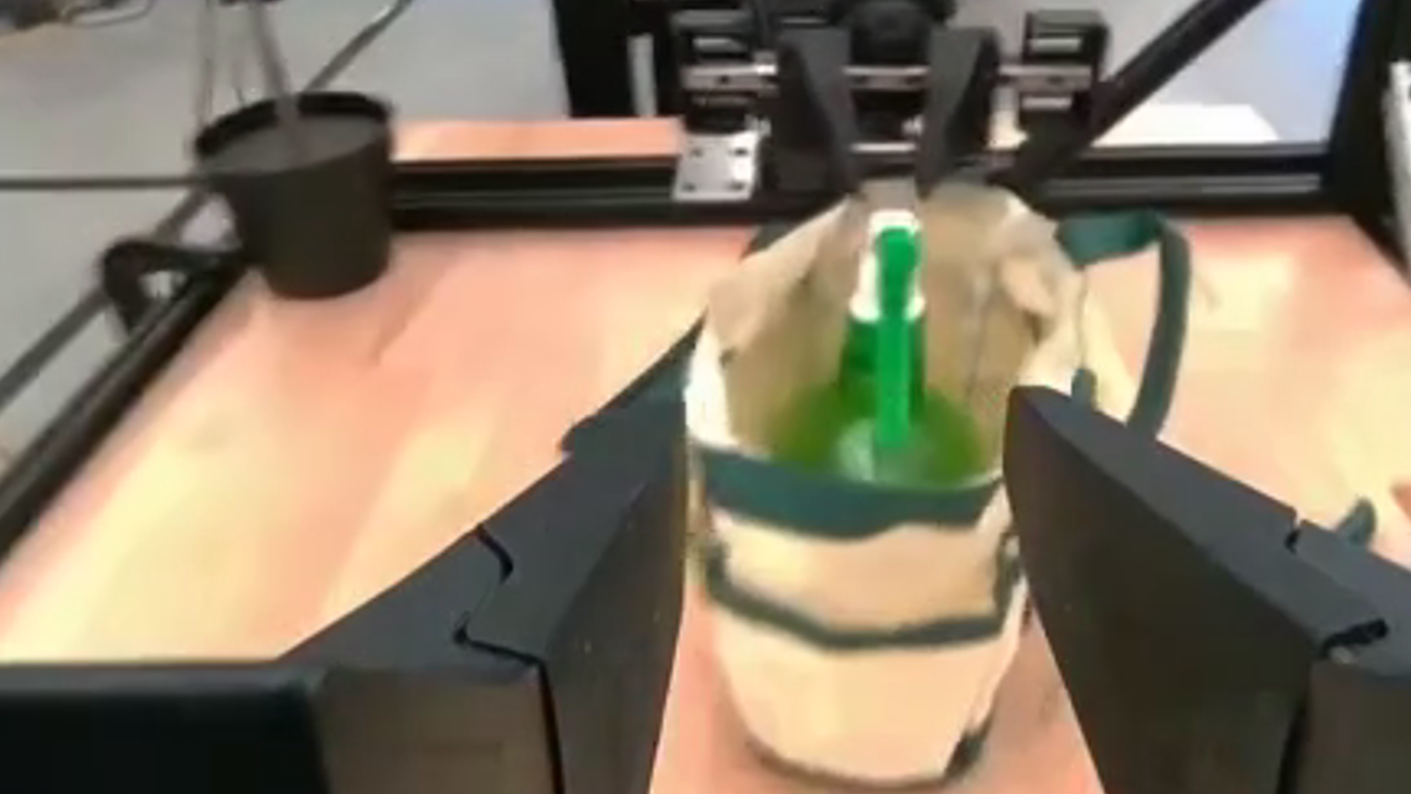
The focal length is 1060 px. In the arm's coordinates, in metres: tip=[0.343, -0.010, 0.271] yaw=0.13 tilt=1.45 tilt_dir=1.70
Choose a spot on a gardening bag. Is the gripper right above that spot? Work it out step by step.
Gardening bag: at (867, 593)
Spot straight below the gripper: below the image
Gap right in the image ~ 0.020 m
Gap up in the image ~ 0.139 m
Image right, in the arm's axes = (cos(yaw), sin(yaw)) = (cos(0.13), sin(0.13)) = (0.992, 0.130)
Image up, in the arm's axes = (-sin(yaw), cos(yaw)) = (-0.130, 0.992)
Move = gap right * image right + gap up * image up = 0.020 * (0.992, 0.130) + 0.139 * (-0.130, 0.992) = (0.002, 0.140) m
Target = tip + move = (0.343, -0.010) + (0.002, 0.140) = (0.345, 0.130) m
Distance to move = sqrt(0.002**2 + 0.140**2) = 0.140 m
Lined up (within 0.02 m)? 0.140 >= 0.02, so no
